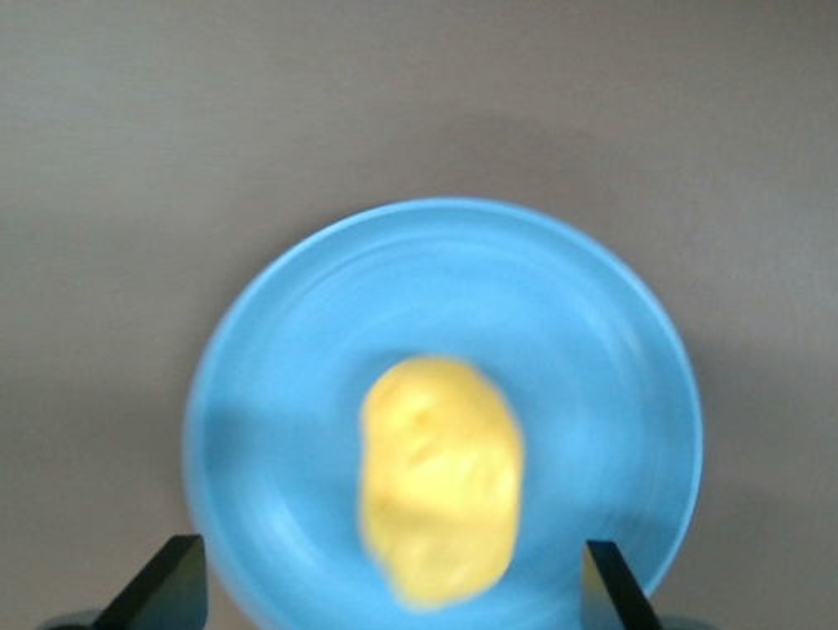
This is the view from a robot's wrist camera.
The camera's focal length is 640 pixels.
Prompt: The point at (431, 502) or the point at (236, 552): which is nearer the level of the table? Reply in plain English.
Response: The point at (236, 552) is lower.

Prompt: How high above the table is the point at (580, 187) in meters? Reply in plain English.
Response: It's 0.000 m up.

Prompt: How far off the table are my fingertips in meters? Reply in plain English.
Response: The drop is 0.112 m.

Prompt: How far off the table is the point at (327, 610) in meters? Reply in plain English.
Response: It's 0.015 m up.

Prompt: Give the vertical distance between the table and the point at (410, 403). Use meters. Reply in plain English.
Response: It's 0.042 m up.

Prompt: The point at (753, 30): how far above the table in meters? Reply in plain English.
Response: It's 0.000 m up.

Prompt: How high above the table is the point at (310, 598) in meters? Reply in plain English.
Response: Its height is 0.015 m.

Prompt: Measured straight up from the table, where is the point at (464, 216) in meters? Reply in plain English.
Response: It's 0.015 m up.

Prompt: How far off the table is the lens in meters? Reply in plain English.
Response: It's 0.269 m up.

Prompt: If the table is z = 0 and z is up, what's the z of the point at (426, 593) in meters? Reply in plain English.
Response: It's 0.047 m up.

